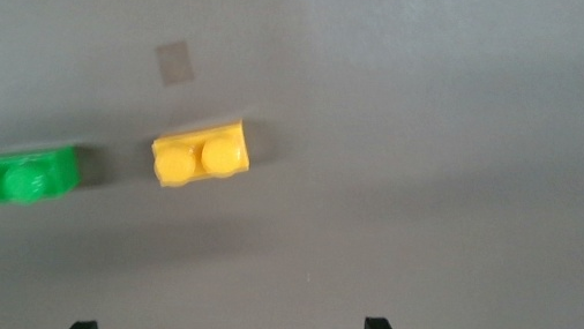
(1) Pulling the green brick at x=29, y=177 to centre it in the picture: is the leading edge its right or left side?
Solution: Right.
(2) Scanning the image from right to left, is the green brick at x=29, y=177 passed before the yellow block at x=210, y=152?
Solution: No.
